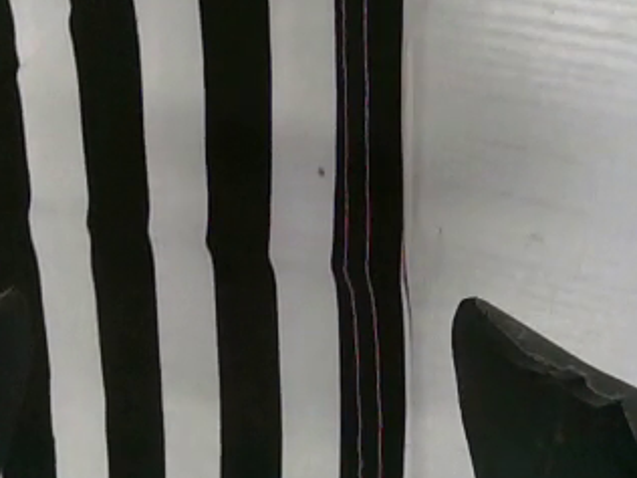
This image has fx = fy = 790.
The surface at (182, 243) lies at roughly 0.24m from the camera.
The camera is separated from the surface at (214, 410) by 0.25m.
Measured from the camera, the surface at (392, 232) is 0.23m away.
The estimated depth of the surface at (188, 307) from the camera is 0.24m.
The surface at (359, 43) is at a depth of 0.21m.
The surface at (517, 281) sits 0.23m from the camera.
